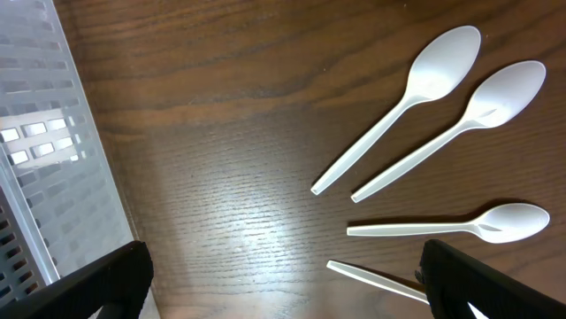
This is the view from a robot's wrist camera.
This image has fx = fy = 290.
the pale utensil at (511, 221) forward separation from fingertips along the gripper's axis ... 5 inches.
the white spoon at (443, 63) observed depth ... 8 inches.
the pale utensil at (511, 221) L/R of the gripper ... Right.
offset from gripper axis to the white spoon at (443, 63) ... 5 inches to the right, 2 inches up.
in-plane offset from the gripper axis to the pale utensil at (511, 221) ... 8 inches to the right, 3 inches down.
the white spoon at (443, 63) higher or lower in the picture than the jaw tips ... Higher.
